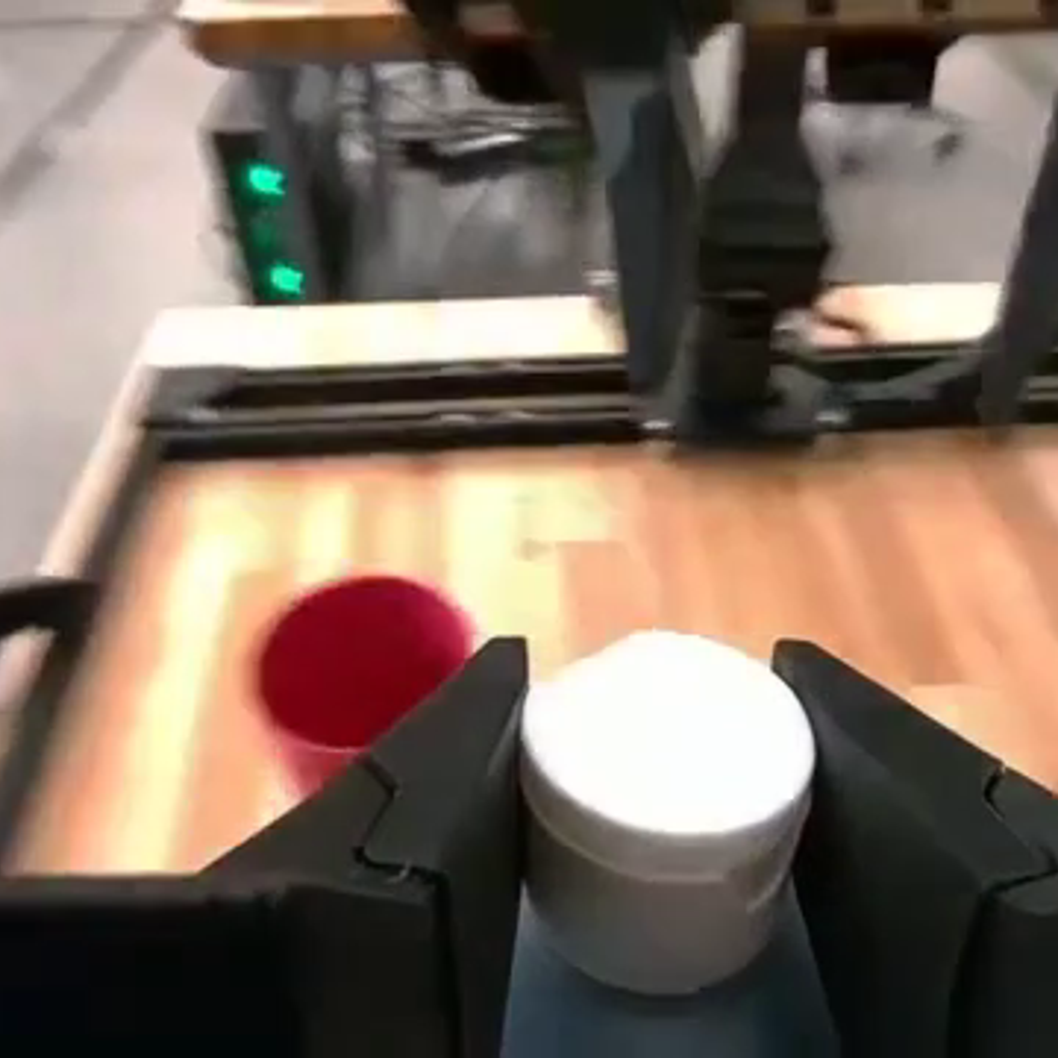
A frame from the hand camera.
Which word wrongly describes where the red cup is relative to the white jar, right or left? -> Right
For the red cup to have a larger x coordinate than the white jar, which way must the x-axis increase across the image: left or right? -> Left
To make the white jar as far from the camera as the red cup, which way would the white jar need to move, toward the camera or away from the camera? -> Away from the camera
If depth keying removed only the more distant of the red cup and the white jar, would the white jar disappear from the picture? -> No
